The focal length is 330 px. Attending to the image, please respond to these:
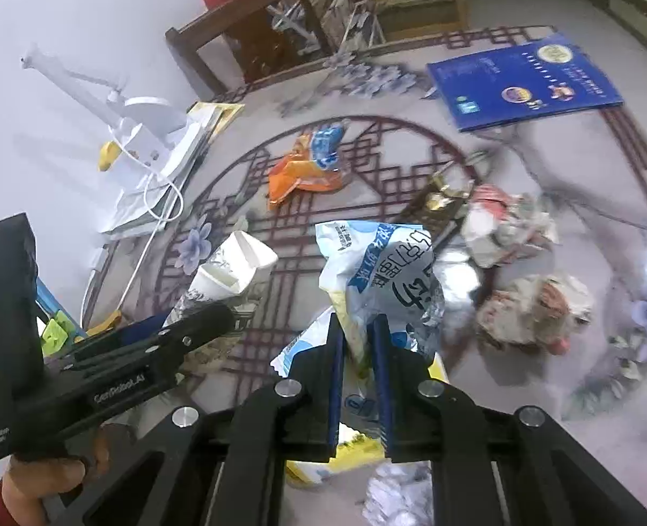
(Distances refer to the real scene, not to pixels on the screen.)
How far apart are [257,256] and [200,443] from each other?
16.6cm

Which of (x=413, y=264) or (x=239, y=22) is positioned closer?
(x=413, y=264)

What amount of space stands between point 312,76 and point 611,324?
616 mm

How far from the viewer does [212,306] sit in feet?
0.60

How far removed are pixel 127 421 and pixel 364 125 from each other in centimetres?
51.2

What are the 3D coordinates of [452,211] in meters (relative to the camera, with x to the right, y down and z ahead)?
(0.118, -0.046, 0.284)

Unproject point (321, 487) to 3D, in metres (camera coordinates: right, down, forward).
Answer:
(-0.006, 0.185, 0.227)

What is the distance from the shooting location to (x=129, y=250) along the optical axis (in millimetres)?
520

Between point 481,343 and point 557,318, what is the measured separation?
7.7 cm

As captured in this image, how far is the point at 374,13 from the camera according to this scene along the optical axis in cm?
141.0

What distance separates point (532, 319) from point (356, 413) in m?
0.13

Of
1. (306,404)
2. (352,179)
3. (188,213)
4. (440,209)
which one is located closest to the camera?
(306,404)

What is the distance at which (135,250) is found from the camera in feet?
1.67

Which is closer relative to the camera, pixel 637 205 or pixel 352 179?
pixel 637 205

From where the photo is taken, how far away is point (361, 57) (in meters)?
0.54

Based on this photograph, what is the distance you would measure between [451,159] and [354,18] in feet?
4.61

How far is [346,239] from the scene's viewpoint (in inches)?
4.93

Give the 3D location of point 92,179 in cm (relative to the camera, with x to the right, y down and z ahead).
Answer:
(-47.5, -15.8, 53.4)

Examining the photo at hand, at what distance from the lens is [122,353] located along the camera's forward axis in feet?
0.44

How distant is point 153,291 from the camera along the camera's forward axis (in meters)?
0.43

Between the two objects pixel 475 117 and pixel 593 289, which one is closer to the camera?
pixel 593 289

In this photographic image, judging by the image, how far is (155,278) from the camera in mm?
444

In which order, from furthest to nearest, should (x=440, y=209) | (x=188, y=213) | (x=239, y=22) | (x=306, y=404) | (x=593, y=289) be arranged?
(x=239, y=22)
(x=188, y=213)
(x=440, y=209)
(x=593, y=289)
(x=306, y=404)
